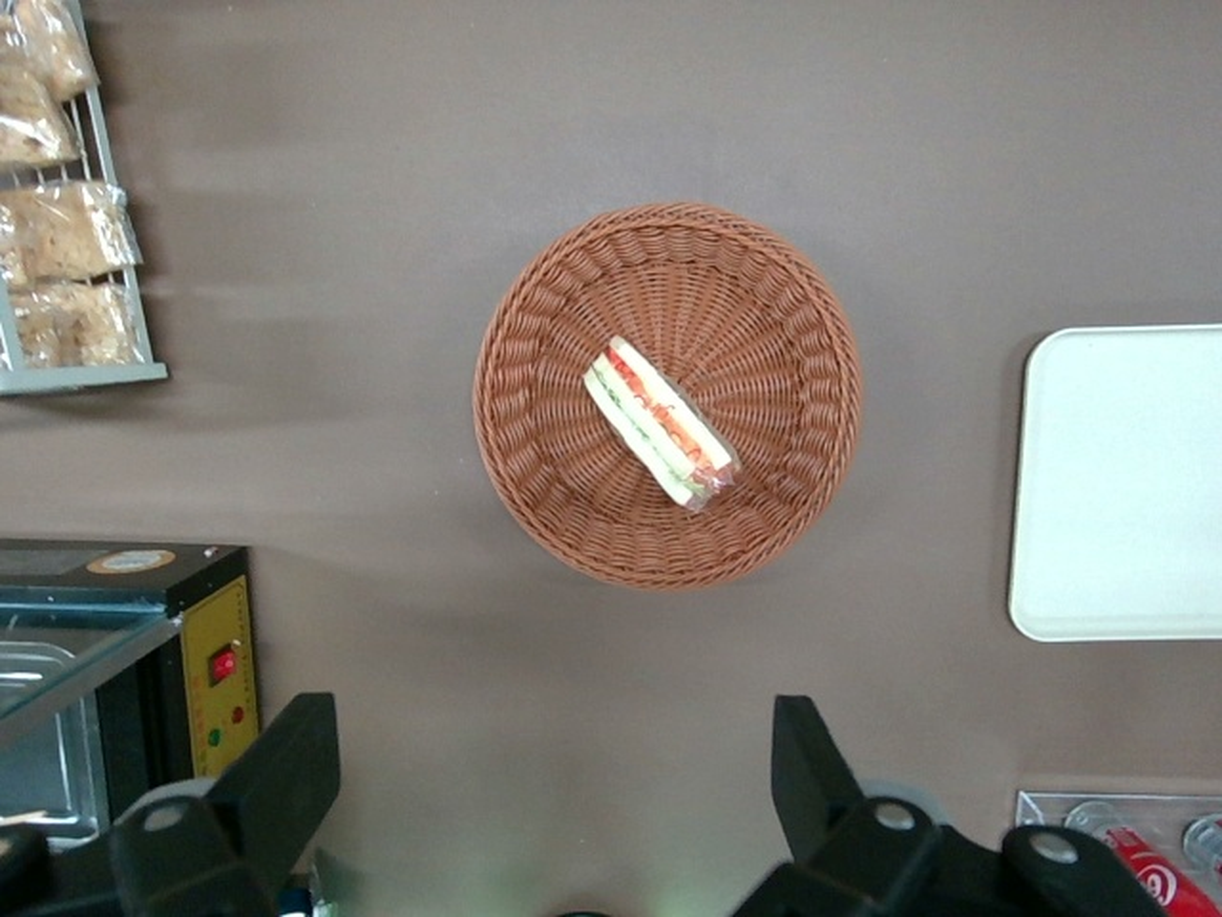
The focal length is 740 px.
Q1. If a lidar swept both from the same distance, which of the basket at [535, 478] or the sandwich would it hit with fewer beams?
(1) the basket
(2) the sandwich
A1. 2

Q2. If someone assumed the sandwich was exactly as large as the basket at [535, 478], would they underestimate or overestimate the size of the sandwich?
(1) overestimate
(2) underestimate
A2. 1

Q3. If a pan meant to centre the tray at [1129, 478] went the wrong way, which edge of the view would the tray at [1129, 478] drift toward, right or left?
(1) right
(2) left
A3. 1

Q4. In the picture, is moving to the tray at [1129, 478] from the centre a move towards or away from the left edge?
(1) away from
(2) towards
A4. 1

